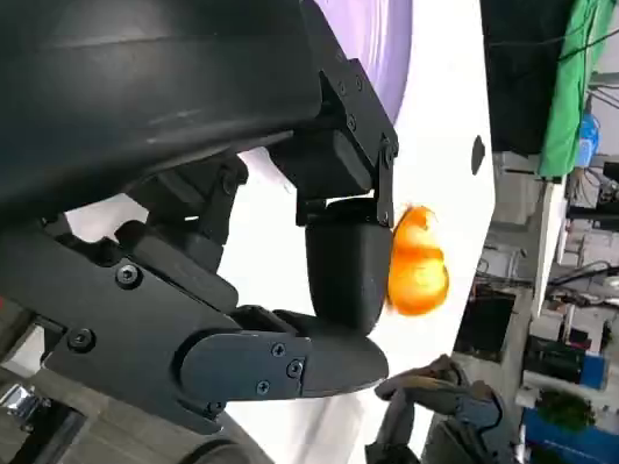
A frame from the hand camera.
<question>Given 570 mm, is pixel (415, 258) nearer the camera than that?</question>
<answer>Yes</answer>
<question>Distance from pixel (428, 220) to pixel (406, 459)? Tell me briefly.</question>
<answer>Somewhere around 237 mm.</answer>
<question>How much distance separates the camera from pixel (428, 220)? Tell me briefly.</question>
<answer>Somewhere near 435 mm.</answer>
